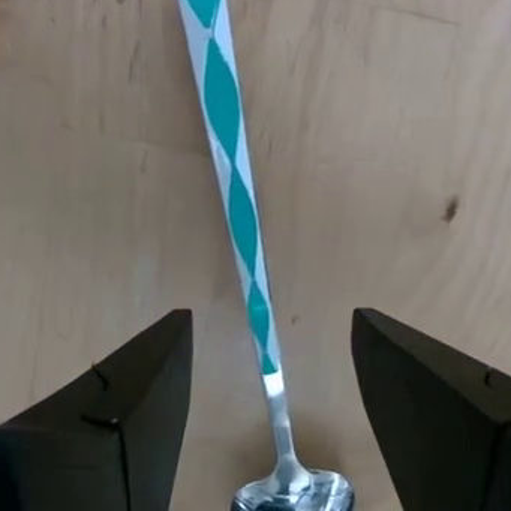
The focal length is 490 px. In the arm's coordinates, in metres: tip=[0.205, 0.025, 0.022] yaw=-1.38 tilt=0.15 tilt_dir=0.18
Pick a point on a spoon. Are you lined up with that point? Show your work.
Spoon: pixel (237, 197)
Spot straight below the gripper: (266, 305)
Offset right in the image ≈ -0.007 m
Offset up in the image ≈ 0.028 m
Image right, in the arm's axes = (cos(yaw), sin(yaw)) = (cos(-1.38), sin(-1.38)) = (0.190, -0.982)
Image up, in the arm's axes = (-sin(yaw), cos(yaw)) = (0.982, 0.190)
Move = offset right · image right + offset up · image up = -0.007 · (0.190, -0.982) + 0.028 · (0.982, 0.190) = (0.026, 0.012) m
New position = tip + move = (0.205, 0.025) + (0.026, 0.012) = (0.231, 0.037) m
Length of the move = √(0.026² + 0.012²) = 0.029 m
Lined up (within 0.02 m)? 0.029 ≥ 0.02, so no
